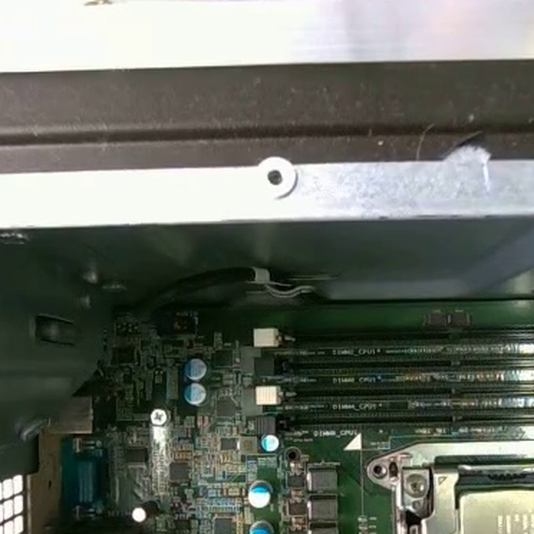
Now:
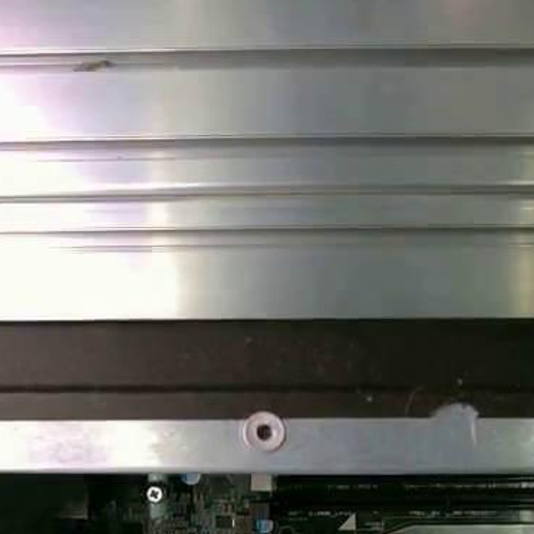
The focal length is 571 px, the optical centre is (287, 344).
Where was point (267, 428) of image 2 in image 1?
[278, 173]
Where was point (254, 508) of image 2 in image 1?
[259, 425]
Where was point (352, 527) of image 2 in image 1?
[358, 447]
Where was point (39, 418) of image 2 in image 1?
[48, 169]
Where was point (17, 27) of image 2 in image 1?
out of view
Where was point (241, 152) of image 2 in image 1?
hidden
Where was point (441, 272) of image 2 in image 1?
hidden
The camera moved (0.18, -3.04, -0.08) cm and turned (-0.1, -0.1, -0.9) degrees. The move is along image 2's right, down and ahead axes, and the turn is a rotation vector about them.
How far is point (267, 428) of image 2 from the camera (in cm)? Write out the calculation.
Match in image 1: (278, 173)
Lens distortion: small
With the camera's turn undone = (278, 173) rotated by (0.1, 0.1, 0.9) degrees = (282, 172)
Parallax in y = 172 - 428 = -256 px
Pixels from centre = 172 - 344 = -172 px
Depth = (focal length × move down - pixels from centre × move ahead) / parallax = (571 × (-3.04) - (-172) × (-0.08)) / (-256) = (-1735.84 - 13.76) / (-256) = -1749.6 / (-256) = 6.8 cm
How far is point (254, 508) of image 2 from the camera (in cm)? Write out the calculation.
Match in image 1: (259, 425)
Lens distortion: small
With the camera's turn undone = (259, 425) rotated by (0.1, 0.1, 0.9) degrees = (259, 424)
Parallax in y = 424 - 508 = -84 px
Pixels from centre = 424 - 344 = 80 px
Depth = (focal length × move down - pixels from centre × move ahead) / parallax = (571 × (-3.04) - 80 × (-0.08)) / (-84) = (-1735.84 - (-6.4)) / (-84) = -1729.44 / (-84) = 20.6 cm
